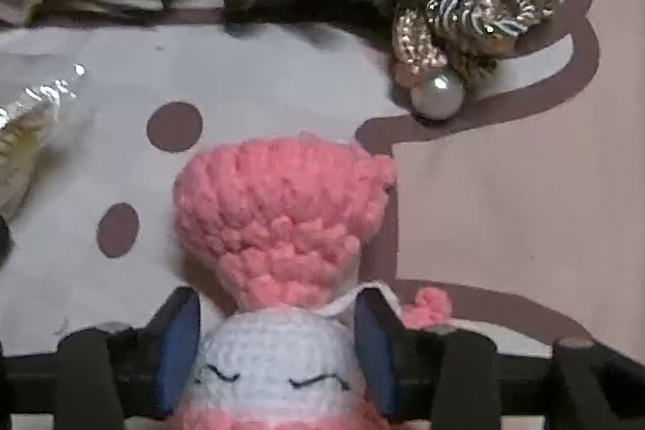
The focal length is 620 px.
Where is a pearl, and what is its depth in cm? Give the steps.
Location: (435, 99)
Edges: (416, 111), (462, 85)
Apparent size = √((462 − 416)² + (111 − 85)²) = 53 px
Physical size ≈ 1.9 cm
Distance = focal length × physical size / apparent size = 620 × 1.9 / 53 = 22.2 cm
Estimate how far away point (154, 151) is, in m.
0.22
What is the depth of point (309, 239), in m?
0.14
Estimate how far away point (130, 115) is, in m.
0.23
